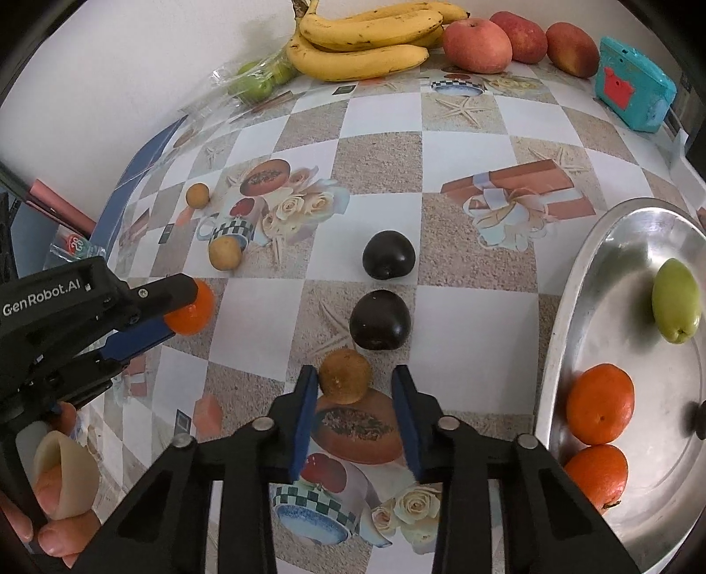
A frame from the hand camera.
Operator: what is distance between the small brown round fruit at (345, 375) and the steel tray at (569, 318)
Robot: 0.098 m
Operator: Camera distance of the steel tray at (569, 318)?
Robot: 0.080 m
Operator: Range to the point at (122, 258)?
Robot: 0.271 m
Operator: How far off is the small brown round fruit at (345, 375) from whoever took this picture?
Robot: 0.115 m
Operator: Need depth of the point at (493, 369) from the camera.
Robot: 0.113 m
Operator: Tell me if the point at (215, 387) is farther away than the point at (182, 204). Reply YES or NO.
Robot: NO
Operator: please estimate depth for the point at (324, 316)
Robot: 0.149 m
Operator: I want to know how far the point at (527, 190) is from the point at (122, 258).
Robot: 0.449 m
